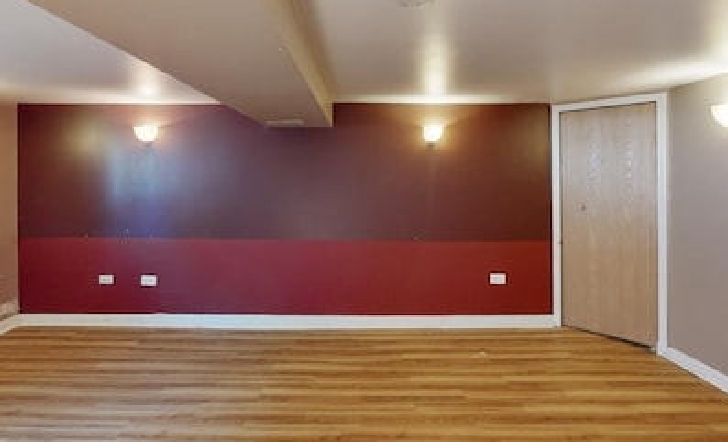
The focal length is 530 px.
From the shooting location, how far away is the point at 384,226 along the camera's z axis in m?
5.42

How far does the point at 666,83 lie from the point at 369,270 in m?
2.99

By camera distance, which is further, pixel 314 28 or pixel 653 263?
pixel 653 263

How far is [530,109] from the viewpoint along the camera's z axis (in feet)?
17.8

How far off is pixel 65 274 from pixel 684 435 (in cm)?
522

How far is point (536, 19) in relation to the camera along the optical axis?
252 centimetres

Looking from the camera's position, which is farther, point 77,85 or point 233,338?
point 233,338

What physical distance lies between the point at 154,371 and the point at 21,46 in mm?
2549

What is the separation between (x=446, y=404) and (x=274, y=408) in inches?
44.8

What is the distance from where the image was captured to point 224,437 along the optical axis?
10.3ft

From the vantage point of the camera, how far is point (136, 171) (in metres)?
5.15

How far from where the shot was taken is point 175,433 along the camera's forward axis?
3137 mm

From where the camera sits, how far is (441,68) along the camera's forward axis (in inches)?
142

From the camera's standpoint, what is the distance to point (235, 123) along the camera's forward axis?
5.17 metres

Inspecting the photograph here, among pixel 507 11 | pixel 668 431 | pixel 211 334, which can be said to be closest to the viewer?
pixel 507 11

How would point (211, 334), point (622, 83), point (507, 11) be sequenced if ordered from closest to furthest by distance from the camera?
point (507, 11), point (622, 83), point (211, 334)

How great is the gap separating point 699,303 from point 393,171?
2673 millimetres

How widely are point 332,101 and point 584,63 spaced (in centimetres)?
236

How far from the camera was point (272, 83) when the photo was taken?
288cm

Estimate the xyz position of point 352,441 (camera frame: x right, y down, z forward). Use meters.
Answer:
(-0.08, 1.24, 3.16)

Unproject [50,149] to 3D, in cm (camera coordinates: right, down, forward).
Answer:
(-318, -72, 504)

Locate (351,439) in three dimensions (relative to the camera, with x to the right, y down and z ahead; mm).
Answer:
(-91, 1238, 3175)
